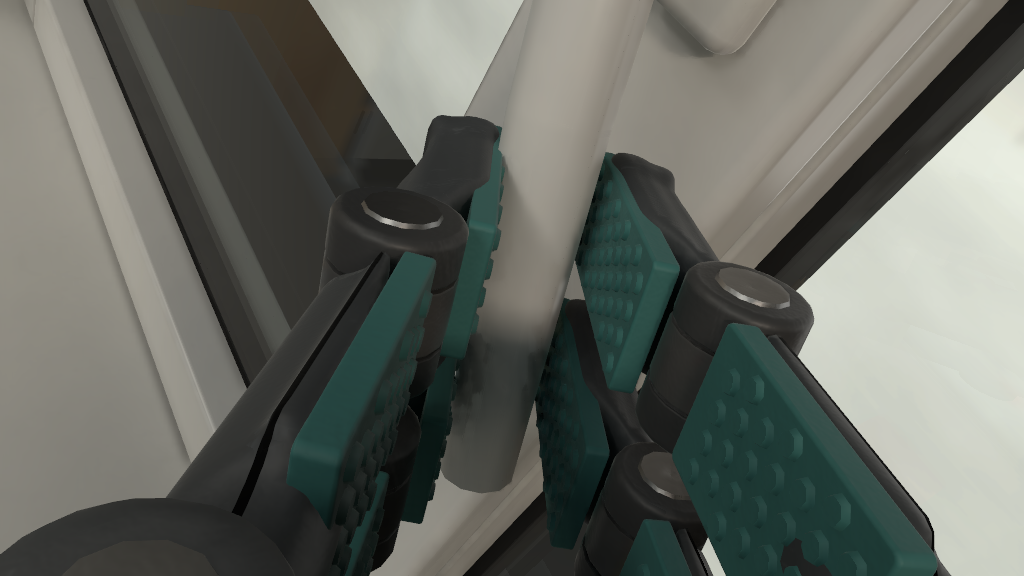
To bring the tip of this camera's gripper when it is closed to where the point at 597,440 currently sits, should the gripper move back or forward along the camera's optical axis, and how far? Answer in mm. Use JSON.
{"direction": "back", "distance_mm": 19}

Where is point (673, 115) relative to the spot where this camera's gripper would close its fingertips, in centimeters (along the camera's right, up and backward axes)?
(3.1, 3.9, -2.5)

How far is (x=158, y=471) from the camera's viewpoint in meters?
0.456

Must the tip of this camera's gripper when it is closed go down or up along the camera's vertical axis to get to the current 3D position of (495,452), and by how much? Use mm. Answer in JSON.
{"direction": "down", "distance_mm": 27}

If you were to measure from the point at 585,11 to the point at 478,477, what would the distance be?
8.3 cm

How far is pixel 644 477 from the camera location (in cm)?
10.3

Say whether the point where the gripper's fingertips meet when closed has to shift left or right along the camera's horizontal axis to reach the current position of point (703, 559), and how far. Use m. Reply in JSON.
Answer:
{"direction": "right", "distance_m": 0.024}

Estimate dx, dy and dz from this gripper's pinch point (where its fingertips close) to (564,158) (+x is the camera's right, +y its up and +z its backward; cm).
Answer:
(0.6, 2.3, 1.6)

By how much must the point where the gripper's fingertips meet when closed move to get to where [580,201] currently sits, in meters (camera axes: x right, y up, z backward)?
(0.009, 0.017, 0.010)

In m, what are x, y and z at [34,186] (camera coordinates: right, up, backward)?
(-0.349, 0.074, -0.556)

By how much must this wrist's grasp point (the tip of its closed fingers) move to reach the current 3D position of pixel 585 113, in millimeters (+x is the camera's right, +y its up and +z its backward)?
(9, 29, 18)

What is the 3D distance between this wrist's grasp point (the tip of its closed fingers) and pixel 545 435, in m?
0.023

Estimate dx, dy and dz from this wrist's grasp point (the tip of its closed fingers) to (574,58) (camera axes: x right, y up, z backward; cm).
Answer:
(0.7, 3.6, 2.1)

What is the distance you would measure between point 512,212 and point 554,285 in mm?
15

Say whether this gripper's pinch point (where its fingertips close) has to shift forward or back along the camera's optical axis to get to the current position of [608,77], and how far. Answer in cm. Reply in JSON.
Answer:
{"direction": "back", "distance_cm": 1.9}

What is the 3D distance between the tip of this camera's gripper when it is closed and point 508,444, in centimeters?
2.7

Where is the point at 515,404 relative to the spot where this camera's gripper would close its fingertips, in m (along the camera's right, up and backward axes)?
(-0.001, -0.017, -0.005)

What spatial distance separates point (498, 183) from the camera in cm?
10.6

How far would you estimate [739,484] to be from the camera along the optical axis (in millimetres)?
78
